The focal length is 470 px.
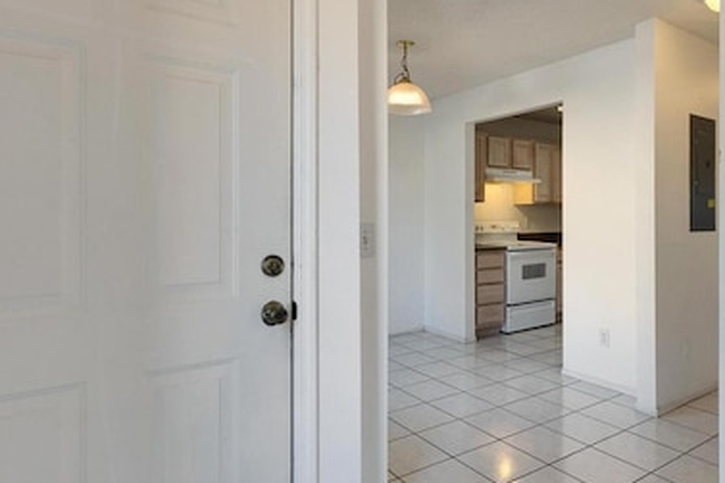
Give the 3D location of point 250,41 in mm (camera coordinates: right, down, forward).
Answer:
(-314, -587, 1376)

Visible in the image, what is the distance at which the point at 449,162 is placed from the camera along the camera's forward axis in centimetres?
472

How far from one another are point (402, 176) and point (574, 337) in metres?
2.34

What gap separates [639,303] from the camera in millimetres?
2976

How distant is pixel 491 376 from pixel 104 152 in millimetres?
3323

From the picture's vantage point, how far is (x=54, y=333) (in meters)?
1.21

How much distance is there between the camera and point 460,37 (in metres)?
3.06

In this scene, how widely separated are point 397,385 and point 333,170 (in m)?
2.54

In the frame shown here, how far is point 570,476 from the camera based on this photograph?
2309mm

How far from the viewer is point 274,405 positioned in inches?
58.6

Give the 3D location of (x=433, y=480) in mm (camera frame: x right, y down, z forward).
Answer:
(363, 1135, 2356)

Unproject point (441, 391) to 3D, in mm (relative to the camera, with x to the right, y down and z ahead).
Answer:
(604, 1078, 3511)

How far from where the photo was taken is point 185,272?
135 centimetres

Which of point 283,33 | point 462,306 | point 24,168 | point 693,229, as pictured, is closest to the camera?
point 24,168

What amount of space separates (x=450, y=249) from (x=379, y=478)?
3.14 m

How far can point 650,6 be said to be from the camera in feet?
8.10

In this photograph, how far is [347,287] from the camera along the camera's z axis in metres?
1.57

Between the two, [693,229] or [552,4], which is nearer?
[552,4]

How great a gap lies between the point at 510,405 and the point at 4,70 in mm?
3142

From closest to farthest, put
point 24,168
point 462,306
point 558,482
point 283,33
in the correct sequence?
point 24,168 < point 283,33 < point 558,482 < point 462,306

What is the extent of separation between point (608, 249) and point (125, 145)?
317 cm

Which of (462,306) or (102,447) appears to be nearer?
(102,447)

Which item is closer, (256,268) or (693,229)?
(256,268)
